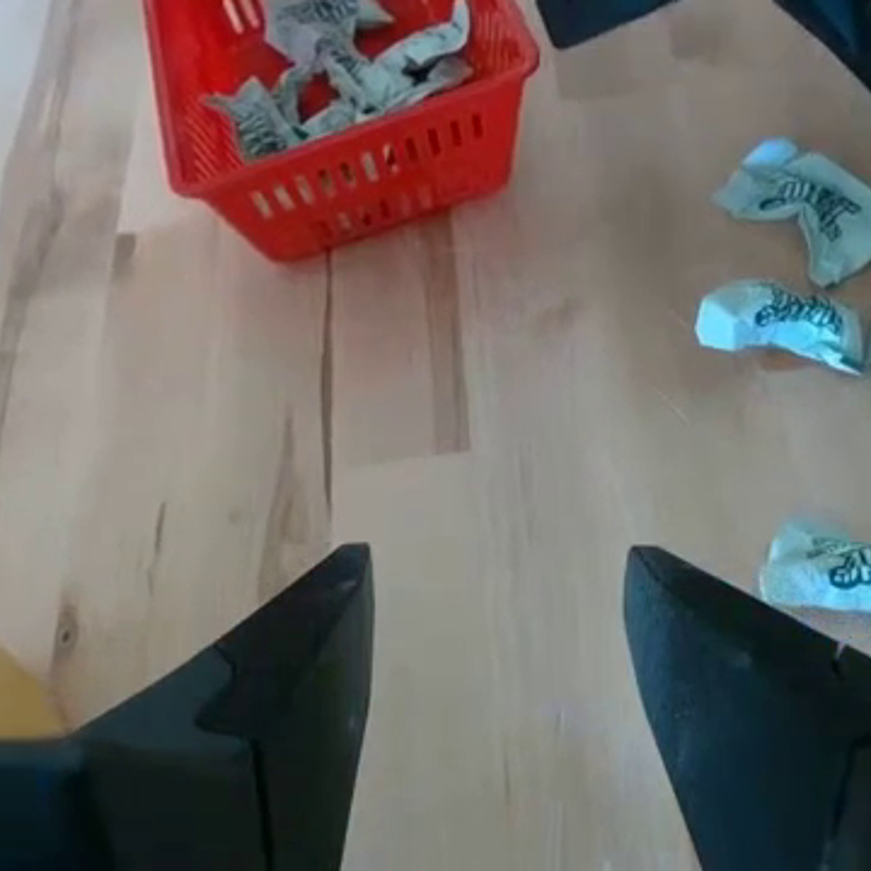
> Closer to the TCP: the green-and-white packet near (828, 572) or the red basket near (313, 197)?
the green-and-white packet
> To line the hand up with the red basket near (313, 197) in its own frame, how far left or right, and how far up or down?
left: 47 mm and up: 44 mm
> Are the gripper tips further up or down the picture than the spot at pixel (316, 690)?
up
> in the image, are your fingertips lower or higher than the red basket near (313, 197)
lower
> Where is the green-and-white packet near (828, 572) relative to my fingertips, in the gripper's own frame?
right: 87 mm, down: 39 mm and forward: 73 mm
